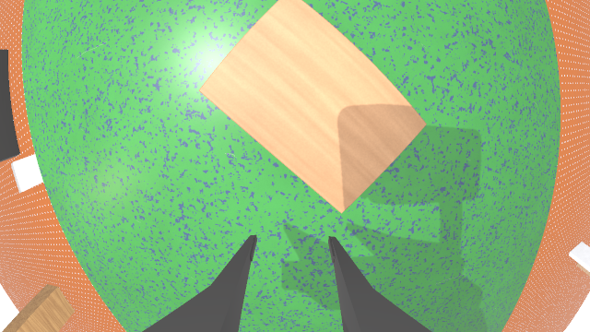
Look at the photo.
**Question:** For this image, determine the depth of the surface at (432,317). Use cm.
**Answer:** 22 cm

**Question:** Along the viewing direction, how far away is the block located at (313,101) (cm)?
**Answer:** 10 cm

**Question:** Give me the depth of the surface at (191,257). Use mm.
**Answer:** 187 mm

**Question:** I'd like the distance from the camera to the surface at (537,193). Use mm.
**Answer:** 176 mm

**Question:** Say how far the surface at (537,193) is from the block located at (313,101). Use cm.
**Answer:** 28 cm

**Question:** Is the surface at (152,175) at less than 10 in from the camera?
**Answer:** Yes

